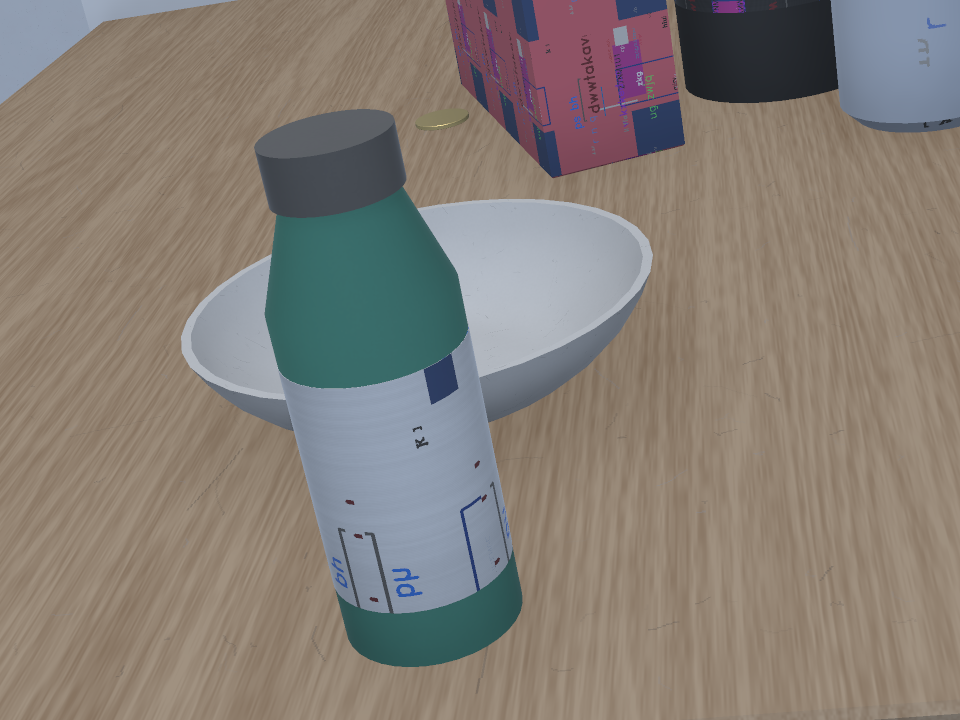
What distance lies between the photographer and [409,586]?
363 mm

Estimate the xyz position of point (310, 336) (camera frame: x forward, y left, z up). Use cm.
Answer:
(33.9, 3.5, 0.5)

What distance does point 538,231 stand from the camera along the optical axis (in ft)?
1.768

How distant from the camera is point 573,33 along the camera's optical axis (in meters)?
0.639

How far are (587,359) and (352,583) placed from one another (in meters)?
0.115

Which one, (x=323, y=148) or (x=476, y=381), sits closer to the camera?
(x=323, y=148)

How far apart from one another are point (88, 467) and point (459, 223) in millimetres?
148

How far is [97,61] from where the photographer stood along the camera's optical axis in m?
1.015

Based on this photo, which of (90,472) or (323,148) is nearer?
(323,148)

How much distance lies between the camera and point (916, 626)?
0.353m

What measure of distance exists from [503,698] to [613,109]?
350 millimetres

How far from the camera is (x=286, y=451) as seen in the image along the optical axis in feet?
1.584

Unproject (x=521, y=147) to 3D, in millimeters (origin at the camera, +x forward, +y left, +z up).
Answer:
(705, -18, 92)

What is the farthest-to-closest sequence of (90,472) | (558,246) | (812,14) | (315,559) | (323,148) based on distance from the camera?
(812,14) > (558,246) > (90,472) > (315,559) > (323,148)

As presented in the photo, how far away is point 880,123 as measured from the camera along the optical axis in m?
0.634

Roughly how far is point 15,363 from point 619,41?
26.3cm

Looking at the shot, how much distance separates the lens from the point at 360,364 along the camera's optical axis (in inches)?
13.37
